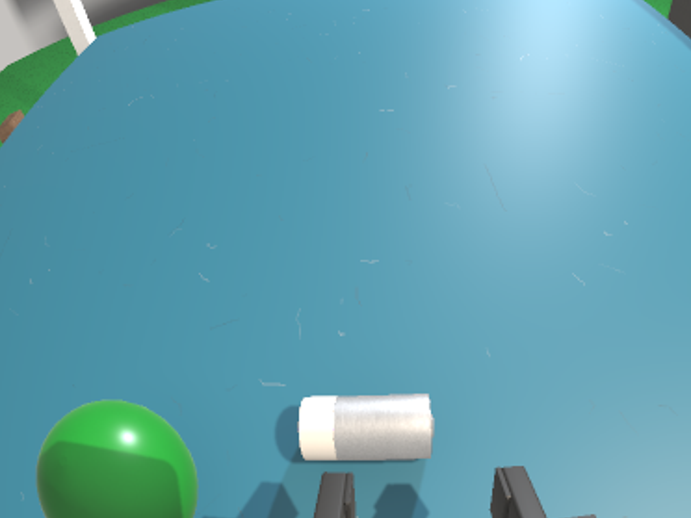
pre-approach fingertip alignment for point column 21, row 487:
left: 8.2 inches; down: 2.1 inches
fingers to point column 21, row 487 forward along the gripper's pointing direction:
1.3 inches
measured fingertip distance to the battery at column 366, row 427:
1.6 inches
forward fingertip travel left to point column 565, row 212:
5.8 inches
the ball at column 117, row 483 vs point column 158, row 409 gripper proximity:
the ball at column 117, row 483
